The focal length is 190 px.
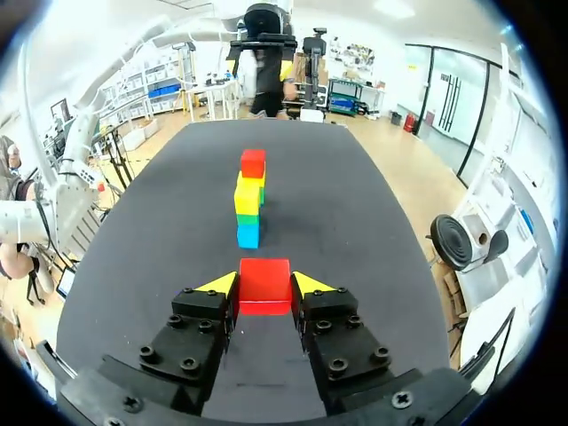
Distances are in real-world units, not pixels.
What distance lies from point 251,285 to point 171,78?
4847 mm

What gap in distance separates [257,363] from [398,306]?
0.696 ft

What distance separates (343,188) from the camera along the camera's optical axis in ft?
1.298

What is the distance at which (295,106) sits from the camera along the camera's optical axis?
11.091ft

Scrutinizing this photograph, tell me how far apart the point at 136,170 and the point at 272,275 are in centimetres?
247.6

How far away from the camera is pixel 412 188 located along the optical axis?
169.1cm

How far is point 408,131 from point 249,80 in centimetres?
377.8

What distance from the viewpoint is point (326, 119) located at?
3.100 metres

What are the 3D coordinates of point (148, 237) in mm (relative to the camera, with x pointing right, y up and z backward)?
(-224, -57, -286)

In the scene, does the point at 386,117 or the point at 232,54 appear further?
the point at 386,117

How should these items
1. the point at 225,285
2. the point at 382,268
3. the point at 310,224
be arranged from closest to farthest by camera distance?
the point at 225,285
the point at 382,268
the point at 310,224

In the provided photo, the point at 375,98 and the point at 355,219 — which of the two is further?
the point at 375,98

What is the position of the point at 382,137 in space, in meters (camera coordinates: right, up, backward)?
(1.929, 1.211, -2.710)

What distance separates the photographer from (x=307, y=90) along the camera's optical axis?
7.199 ft

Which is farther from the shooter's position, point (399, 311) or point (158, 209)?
point (158, 209)

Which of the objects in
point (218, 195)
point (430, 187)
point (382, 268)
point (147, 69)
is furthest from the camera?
point (147, 69)

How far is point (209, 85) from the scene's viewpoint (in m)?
1.944

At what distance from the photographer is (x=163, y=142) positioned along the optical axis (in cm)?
239.6

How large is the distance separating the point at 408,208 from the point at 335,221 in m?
1.664

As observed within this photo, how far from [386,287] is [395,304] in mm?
32

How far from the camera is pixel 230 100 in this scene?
2514 mm

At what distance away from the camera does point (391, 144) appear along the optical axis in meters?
2.513

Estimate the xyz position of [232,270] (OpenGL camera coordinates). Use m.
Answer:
(-0.057, -0.092, -0.255)
